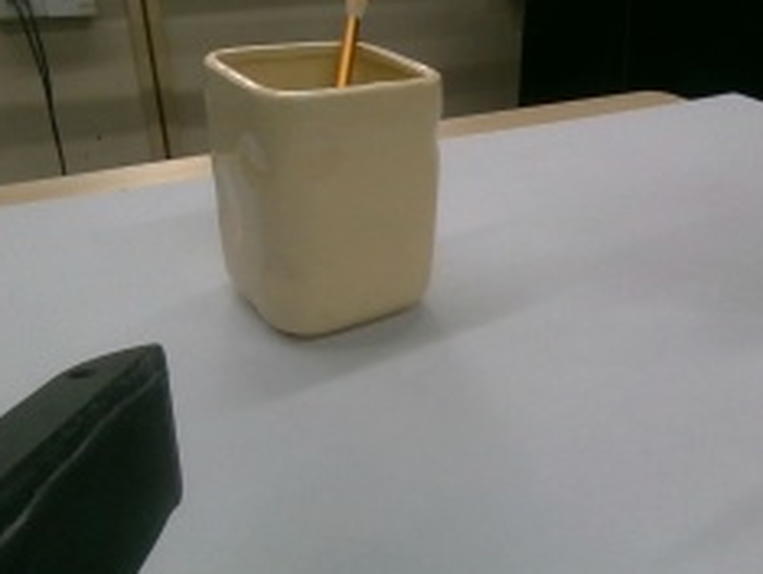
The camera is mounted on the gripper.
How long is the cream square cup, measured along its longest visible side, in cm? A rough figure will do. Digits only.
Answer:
14
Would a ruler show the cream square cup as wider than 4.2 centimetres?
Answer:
Yes.
